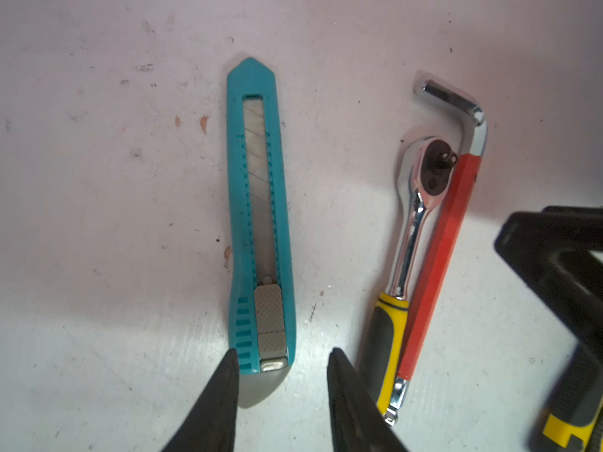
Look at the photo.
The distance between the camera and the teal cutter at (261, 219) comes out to 12.7cm.
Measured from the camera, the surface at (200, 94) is 12.2cm away.
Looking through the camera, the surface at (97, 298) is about 11.6cm away.
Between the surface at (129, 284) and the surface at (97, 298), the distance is 1.6cm.
